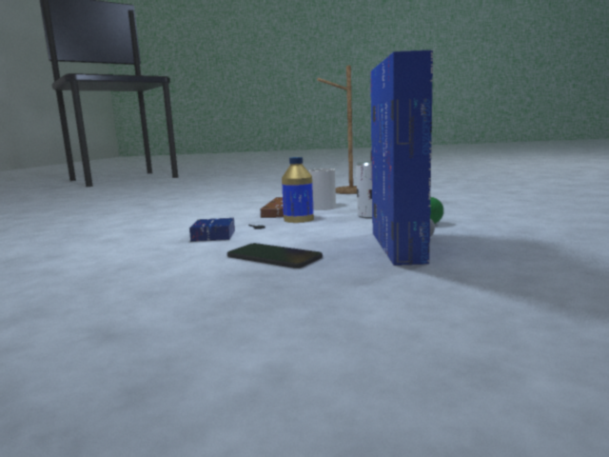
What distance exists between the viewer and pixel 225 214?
1123mm

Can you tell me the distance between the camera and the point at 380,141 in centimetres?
72.4

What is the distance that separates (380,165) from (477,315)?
0.330m

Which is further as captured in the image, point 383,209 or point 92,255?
point 92,255

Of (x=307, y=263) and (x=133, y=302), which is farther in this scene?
(x=307, y=263)

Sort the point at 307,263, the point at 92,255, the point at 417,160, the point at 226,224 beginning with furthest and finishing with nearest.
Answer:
the point at 226,224 > the point at 92,255 > the point at 307,263 > the point at 417,160

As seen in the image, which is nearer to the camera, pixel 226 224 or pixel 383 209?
pixel 383 209

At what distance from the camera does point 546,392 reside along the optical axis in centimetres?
33.6

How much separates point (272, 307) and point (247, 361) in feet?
0.400

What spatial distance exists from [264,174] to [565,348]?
1785 millimetres

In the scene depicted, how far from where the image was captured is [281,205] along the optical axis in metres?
1.090

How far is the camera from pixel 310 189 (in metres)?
0.984

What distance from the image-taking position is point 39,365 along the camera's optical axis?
1.351ft

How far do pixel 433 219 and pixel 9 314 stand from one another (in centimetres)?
70.8

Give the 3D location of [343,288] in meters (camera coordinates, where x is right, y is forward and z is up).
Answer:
(0.049, 0.571, -0.077)

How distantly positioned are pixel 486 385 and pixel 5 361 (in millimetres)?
430

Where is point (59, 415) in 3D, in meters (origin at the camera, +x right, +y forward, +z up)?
(-0.183, 0.335, -0.140)

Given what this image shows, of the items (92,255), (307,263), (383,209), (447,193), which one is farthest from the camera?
(447,193)

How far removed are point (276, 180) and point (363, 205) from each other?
2.923ft

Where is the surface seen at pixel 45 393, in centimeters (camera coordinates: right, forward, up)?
(-21.1, 36.5, -13.4)

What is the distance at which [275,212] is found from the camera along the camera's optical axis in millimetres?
1050

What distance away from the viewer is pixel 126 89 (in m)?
2.250

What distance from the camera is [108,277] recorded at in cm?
66.1
